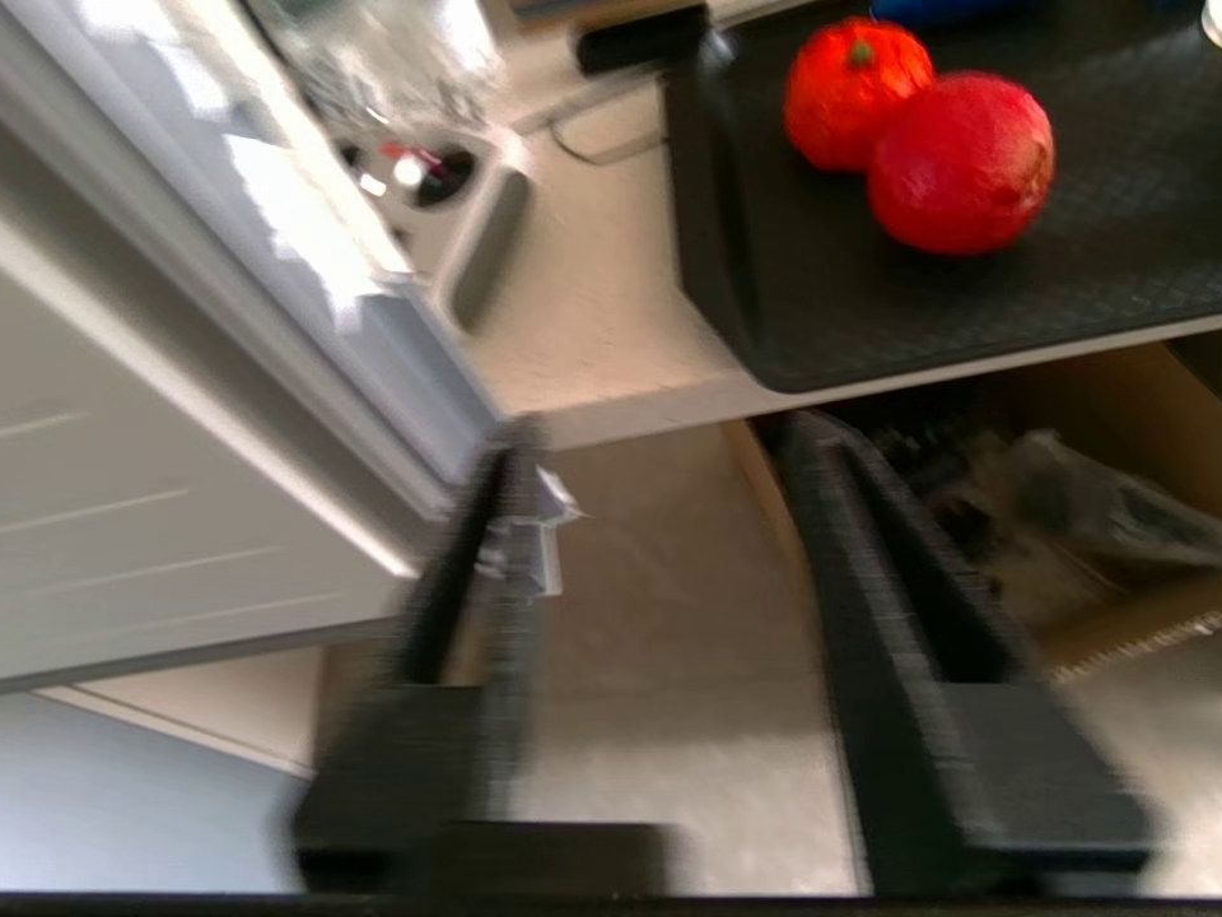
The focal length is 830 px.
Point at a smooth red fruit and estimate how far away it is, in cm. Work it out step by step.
Pixel: (960, 176)
Opposite edges: (938, 252), (988, 75)
Span in the image = √((988 - 938)² + (252 - 75)²) = 184 px
Physical span ≈ 8.2 cm
Depth = focal length × physical span / span in the image = 830 × 8.2 / 184 = 37.0 cm
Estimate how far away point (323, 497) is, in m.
0.35
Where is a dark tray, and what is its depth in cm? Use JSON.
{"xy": [1170, 240], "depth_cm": 38.6}
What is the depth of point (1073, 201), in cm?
41.4
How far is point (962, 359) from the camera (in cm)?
39.3
